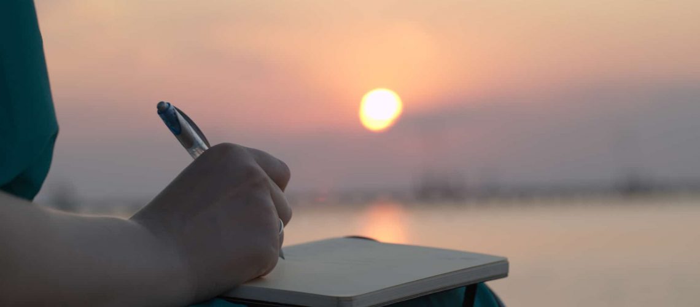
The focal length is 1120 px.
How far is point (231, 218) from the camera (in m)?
0.616
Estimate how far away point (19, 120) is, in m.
0.549
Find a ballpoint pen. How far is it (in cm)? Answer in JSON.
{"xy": [189, 135], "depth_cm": 70.9}
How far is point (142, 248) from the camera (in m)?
0.571
